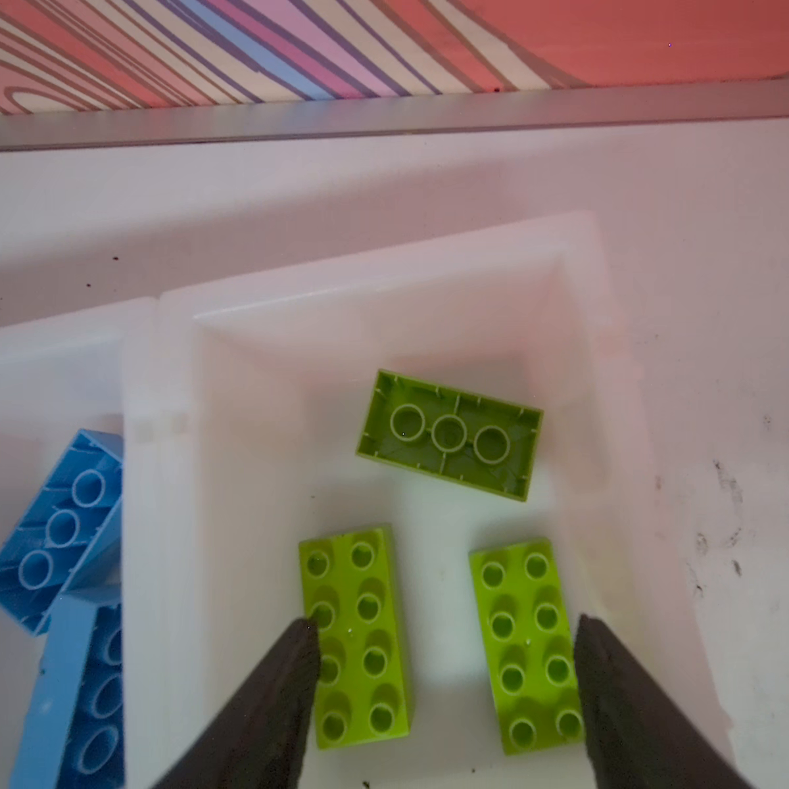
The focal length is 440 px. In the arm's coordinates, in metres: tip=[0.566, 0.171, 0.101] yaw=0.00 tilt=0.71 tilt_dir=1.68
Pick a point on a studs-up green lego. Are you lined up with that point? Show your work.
Studs-up green lego: at (524, 620)
Going straight down, the gripper lands at: (455, 582)
Error right in the image ~ 0.025 m
Error up in the image ~ -0.011 m
Image right, in the arm's axes = (cos(yaw), sin(yaw)) = (cos(0.00), sin(0.00)) = (1.000, 0.000)
Image up, in the arm's axes = (-sin(yaw), cos(yaw)) = (0.000, 1.000)
Move = error right * image right + error up * image up = 0.025 * (1.000, 0.000) + (-0.011) * (0.000, 1.000) = (0.025, -0.011) m
Target = tip + move = (0.566, 0.171) + (0.025, -0.011) = (0.591, 0.160) m
Distance to move = sqrt(0.025**2 + (-0.011)**2) = 0.027 m
Lined up (within 0.02 m)? 0.027 >= 0.02, so no
